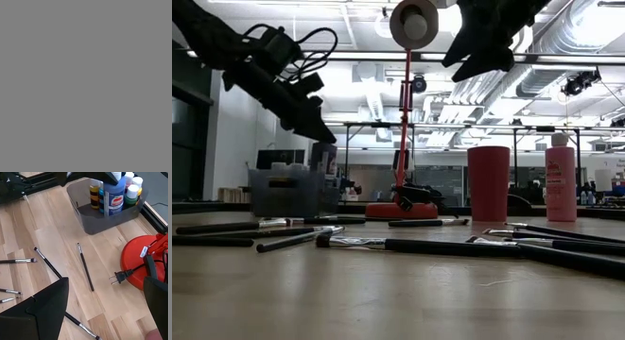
Looking at the wrist camera feed, what's the up/down separation between the blue paint bottle near <113, 194> and the gripper's pointing line (centimetres)? Up: 6.6 centimetres
What's the horizontal offset of the blue paint bottle near <113, 194> from the tool tip in this view (centimetres)? Right: 3.4 centimetres
Determine the axial distance between the fingertips and the blue paint bottle near <113, 194>. Use centimetres. 29.0 centimetres
